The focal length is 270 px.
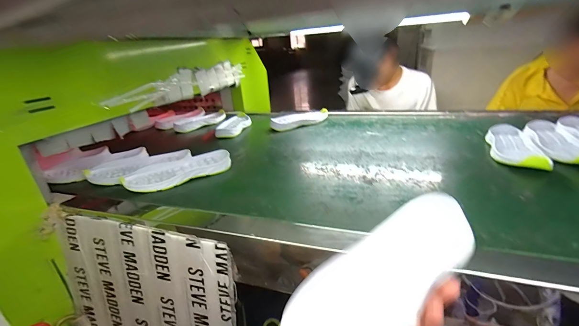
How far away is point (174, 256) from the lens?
406 millimetres

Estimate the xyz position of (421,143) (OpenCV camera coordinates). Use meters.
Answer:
(0.317, -0.048, 0.655)

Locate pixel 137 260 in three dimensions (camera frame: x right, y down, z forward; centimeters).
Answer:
(-24.1, 15.4, 43.4)

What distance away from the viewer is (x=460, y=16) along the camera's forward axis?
2.802ft

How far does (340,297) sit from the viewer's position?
0.238m

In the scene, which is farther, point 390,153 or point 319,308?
point 390,153

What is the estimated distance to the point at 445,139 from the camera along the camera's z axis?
2.208 ft

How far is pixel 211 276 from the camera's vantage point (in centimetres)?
39.2

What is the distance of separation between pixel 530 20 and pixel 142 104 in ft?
5.200

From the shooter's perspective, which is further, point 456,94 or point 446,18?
point 456,94

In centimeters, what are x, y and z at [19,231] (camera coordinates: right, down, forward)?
(-44.3, 11.3, 45.0)

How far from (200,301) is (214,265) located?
7.4 cm

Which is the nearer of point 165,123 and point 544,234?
point 544,234

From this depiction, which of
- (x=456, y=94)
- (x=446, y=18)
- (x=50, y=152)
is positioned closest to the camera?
(x=50, y=152)

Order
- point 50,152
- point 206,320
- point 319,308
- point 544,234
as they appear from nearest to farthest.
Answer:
point 319,308 → point 544,234 → point 206,320 → point 50,152

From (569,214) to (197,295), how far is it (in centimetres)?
53.3

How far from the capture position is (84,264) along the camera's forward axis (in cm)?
48.4

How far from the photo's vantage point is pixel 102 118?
564 millimetres

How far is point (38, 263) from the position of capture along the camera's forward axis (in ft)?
1.544

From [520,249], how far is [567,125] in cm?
53.8

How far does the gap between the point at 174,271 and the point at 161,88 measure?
48.0 cm

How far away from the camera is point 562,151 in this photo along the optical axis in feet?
1.785

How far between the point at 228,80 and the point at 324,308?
0.924 m
